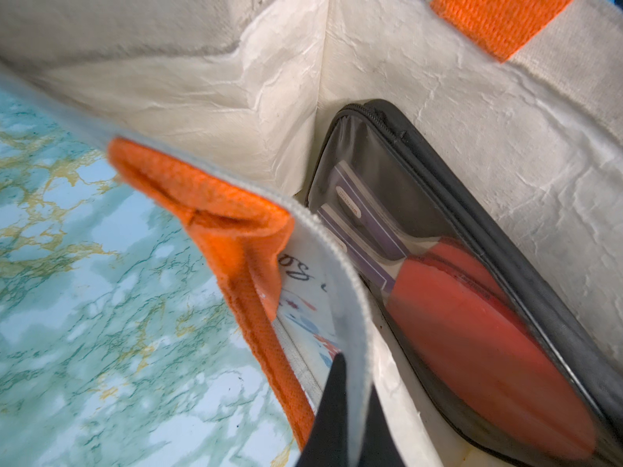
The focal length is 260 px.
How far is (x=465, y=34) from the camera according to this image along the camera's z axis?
0.361 feet

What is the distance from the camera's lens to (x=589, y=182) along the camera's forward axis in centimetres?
10.9

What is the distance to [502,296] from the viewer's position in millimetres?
150

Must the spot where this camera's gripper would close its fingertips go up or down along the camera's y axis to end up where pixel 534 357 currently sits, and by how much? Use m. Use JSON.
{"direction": "down", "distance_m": 0.025}

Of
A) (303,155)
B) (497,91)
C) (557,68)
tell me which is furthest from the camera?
(303,155)

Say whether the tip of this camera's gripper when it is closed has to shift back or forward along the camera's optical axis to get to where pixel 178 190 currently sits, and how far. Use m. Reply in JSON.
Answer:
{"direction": "back", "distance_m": 0.025}

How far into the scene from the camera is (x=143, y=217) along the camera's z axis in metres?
0.294

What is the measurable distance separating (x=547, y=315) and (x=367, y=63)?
0.170 m

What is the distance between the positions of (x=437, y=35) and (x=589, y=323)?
17.2 cm

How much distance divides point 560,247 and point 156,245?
1.097 feet

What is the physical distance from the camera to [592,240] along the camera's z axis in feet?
0.387

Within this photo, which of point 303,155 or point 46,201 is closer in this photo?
point 303,155

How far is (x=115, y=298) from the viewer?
275 millimetres

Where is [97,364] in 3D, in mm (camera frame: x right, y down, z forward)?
(-187, 108, 262)

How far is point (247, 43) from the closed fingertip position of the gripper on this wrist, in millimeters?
124

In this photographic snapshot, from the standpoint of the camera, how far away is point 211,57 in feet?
0.328

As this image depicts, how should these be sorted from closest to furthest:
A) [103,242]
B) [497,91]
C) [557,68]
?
1. [557,68]
2. [497,91]
3. [103,242]

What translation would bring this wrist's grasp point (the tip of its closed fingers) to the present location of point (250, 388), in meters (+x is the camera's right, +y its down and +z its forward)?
(-0.068, 0.091, 0.166)

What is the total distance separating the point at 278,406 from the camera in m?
0.262

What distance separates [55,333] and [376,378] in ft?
0.969

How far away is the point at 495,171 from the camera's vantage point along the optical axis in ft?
0.456

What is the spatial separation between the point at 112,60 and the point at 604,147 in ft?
0.609

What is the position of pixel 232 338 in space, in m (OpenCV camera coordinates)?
(-0.075, 0.096, 0.272)

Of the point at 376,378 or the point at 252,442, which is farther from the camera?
the point at 252,442

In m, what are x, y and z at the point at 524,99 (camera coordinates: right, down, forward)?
(0.102, -0.061, 0.112)

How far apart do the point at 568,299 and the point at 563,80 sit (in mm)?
115

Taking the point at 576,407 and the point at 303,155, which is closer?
the point at 576,407
